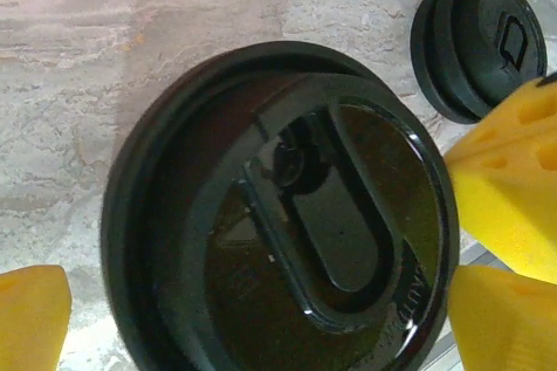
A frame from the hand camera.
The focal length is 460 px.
Question: To line the hand up with the lidded coffee cup at (x=282, y=224), how far left or right, and how far up or down?
Answer: 0.2 inches right and 0.4 inches up

Question: How much reach is still needed along the approach axis to get level with the lidded coffee cup at (x=282, y=224)?
Answer: approximately 0.3 inches

